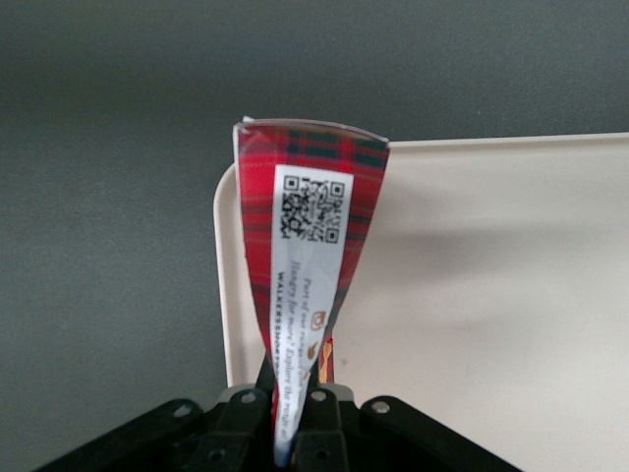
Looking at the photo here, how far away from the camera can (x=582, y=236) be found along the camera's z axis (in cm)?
24.0

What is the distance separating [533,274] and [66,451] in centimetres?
29.6

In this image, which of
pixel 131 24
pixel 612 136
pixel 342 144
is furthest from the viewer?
pixel 612 136

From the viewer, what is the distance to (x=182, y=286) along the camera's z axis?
0.218 meters

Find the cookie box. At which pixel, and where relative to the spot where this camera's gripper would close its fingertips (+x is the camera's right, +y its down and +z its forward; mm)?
(308, 261), offset (10, -48, -74)

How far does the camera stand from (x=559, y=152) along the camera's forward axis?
23.6 cm

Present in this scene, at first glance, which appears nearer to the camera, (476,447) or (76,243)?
(476,447)

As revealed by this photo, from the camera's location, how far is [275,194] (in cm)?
8.7

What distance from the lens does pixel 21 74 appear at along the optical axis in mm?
204

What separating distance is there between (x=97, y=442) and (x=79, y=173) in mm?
163

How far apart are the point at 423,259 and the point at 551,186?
9.4cm

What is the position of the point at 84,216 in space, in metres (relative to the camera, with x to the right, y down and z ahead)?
(-0.130, -0.014, 0.211)

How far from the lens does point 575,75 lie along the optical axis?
235 mm

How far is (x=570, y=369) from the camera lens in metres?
0.244

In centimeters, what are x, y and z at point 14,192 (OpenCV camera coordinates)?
(-16.6, -2.7, 20.7)

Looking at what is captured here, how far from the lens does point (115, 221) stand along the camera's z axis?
0.213m

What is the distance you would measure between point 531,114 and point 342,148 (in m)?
0.199

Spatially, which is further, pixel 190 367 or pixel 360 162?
pixel 190 367
